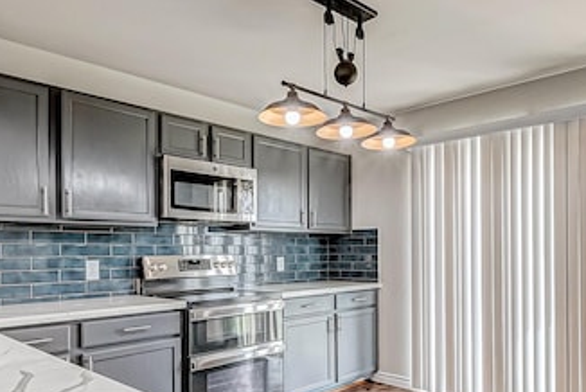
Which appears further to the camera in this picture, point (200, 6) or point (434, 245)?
point (434, 245)

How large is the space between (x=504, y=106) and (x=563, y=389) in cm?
200

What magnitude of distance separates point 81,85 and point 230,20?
1194 mm

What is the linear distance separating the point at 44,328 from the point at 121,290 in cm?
86

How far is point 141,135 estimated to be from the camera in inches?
128

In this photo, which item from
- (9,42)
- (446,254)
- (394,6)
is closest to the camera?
(394,6)

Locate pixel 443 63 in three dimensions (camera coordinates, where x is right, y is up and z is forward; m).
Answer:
(0.96, 0.82, 3.23)

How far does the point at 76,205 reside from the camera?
2.92m

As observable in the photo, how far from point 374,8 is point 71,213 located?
77.2 inches

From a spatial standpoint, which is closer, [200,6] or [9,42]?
[200,6]

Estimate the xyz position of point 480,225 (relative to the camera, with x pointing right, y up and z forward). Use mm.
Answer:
(1400, -230, 3629)

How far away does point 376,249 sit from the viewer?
173 inches

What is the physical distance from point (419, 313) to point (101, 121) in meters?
2.73

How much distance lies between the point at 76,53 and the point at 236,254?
5.83ft

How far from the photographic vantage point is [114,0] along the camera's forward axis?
2.54 metres

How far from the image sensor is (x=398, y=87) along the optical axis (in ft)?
12.1

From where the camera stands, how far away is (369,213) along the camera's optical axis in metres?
4.49

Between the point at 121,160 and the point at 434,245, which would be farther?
the point at 434,245

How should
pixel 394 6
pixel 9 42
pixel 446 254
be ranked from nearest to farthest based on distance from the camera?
pixel 394 6 < pixel 9 42 < pixel 446 254

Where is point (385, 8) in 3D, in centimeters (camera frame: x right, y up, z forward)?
(46, 90, 253)

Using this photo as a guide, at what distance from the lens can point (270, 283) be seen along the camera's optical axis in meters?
4.30

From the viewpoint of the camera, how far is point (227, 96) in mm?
3968

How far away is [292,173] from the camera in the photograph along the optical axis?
4139 mm
